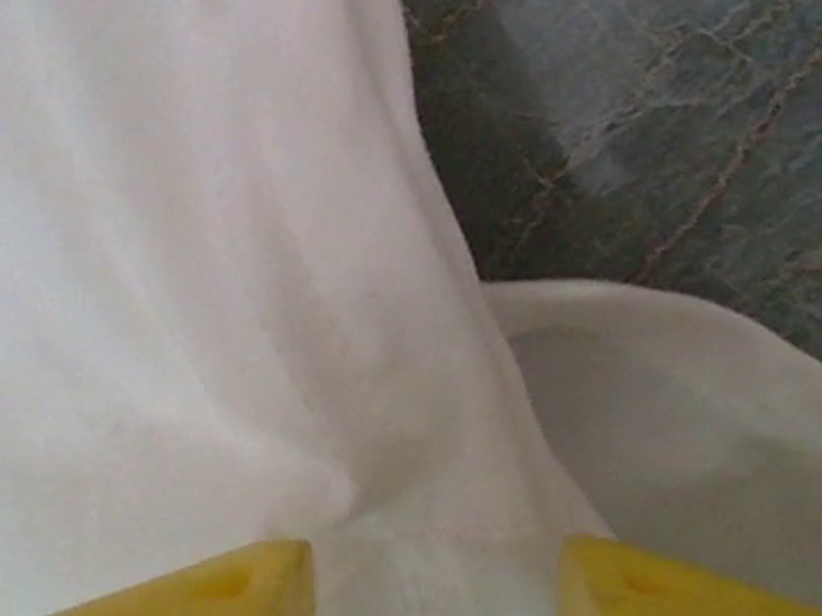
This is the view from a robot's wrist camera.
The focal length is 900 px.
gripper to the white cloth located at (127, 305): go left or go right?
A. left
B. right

A.

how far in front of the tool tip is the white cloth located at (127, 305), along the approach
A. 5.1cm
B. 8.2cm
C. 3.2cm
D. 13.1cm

C.

